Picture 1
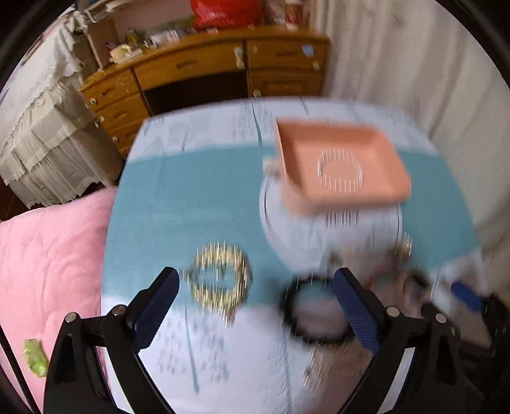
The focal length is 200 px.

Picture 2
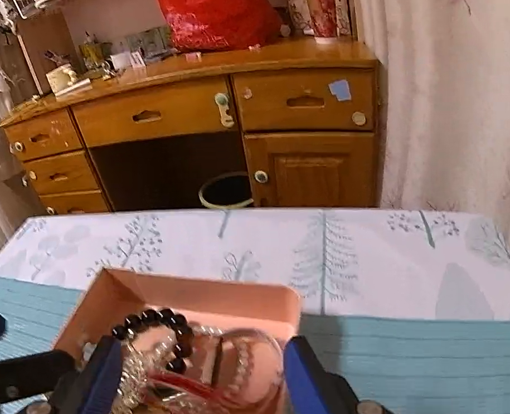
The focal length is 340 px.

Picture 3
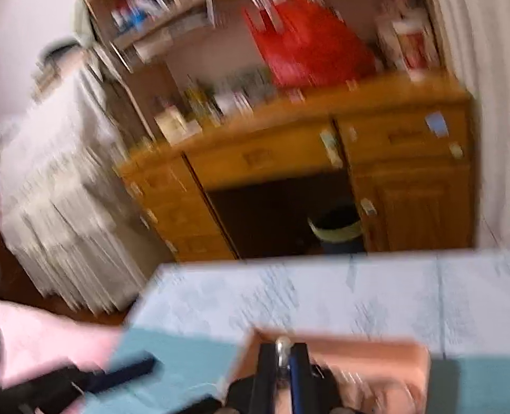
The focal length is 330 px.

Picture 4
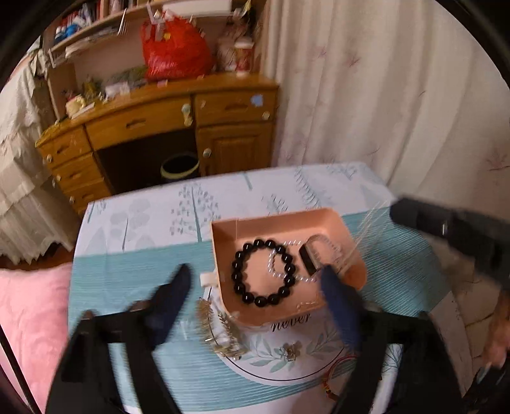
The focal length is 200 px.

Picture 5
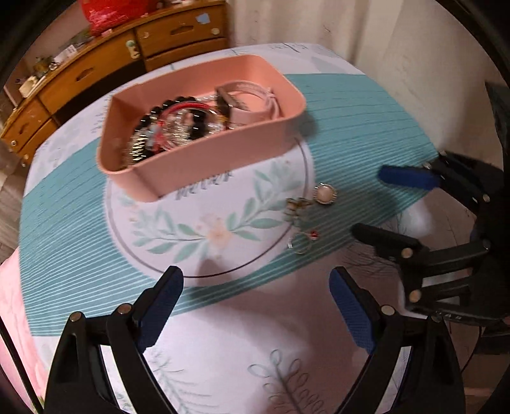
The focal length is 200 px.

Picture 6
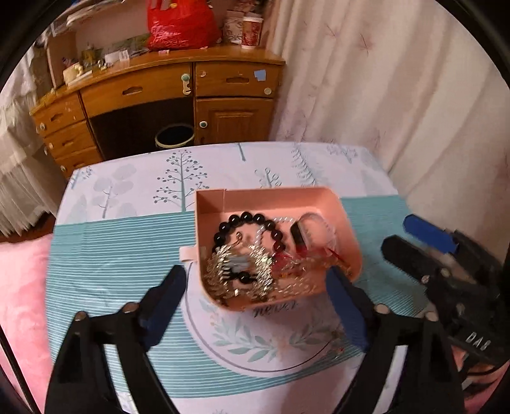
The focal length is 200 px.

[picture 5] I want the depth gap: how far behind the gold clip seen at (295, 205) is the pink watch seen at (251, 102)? 41 mm
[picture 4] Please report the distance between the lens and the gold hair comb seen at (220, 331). 198 mm
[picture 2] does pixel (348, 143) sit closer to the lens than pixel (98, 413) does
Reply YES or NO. NO
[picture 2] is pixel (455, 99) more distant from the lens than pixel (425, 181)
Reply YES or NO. NO
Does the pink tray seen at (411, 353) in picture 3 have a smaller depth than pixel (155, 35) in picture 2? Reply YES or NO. YES
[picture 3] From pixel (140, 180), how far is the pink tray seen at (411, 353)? 1120 mm
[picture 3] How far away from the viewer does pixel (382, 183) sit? 836 mm
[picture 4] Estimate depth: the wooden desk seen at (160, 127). 672 mm
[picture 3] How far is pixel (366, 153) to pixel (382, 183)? 101 mm
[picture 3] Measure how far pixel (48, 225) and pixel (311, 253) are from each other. 1364 mm
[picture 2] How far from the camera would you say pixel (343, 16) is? 883 mm
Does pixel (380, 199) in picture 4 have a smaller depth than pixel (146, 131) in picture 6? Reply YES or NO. YES
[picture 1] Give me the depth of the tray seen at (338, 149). 274 mm
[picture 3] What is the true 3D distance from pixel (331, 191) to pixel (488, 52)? 965 mm
